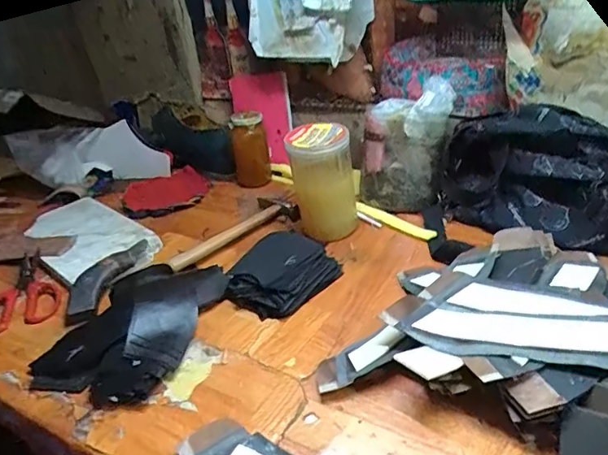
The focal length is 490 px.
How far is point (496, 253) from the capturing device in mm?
617

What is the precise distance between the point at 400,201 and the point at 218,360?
1.274 feet

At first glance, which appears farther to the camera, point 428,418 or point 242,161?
point 242,161

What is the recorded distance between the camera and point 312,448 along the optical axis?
469 millimetres

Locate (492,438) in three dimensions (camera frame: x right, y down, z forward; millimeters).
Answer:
(177, 199, 449)

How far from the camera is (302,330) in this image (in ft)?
2.013

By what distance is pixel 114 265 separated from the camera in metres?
0.767

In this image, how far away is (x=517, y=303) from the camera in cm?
51.8

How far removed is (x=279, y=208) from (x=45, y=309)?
0.383m

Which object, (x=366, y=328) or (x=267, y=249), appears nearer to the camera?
(x=366, y=328)

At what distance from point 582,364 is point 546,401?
53 mm

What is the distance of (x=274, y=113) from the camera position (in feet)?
3.526

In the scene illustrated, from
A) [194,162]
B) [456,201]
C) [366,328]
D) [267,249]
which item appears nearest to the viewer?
[366,328]

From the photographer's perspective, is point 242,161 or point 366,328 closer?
point 366,328

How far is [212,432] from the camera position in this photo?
0.490 metres

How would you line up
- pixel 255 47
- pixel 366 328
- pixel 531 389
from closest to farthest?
pixel 531 389
pixel 366 328
pixel 255 47

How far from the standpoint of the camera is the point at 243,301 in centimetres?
65.7

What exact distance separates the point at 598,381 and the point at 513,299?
124mm

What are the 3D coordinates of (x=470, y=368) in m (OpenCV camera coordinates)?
(0.162, 0.137, 0.463)

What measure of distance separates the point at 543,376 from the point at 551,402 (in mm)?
27

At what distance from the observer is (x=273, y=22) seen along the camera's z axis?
101.7 cm

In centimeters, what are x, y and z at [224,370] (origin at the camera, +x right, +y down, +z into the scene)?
(-9.1, 16.6, 57.5)

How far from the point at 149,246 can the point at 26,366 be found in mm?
247
